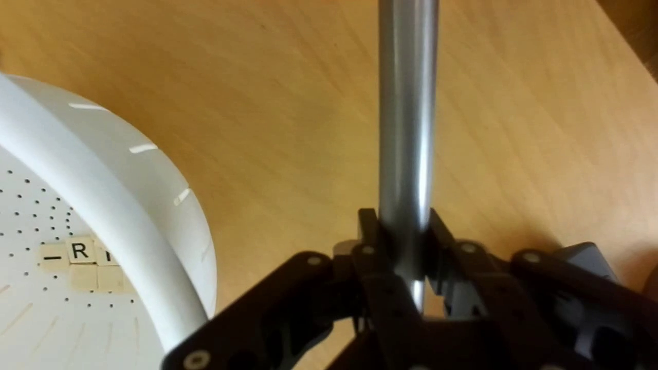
How far is the spot at pixel 68,127 from where the picture was taken?
Options: 10.0 centimeters | 17.6 centimeters | 31.0 centimeters
10.0 centimeters
Please report how much more distance separates the camera from the spot at pixel 303,245 than from the spot at pixel 85,207.
Options: 35.5 centimeters | 72.0 centimeters | 17.5 centimeters | 8.6 centimeters
17.5 centimeters
Which object, the spot at pixel 596,35 or the spot at pixel 70,257, has more distance to the camera?
Options: the spot at pixel 596,35 | the spot at pixel 70,257
the spot at pixel 70,257
camera to the spot at pixel 284,225 distance pls
Options: 10.0 centimeters | 45.4 centimeters | 16.6 centimeters | 27.4 centimeters
27.4 centimeters
depth from camera for the spot at pixel 232,109
Options: 52.9 centimeters | 11.8 centimeters | 25.0 centimeters
25.0 centimeters
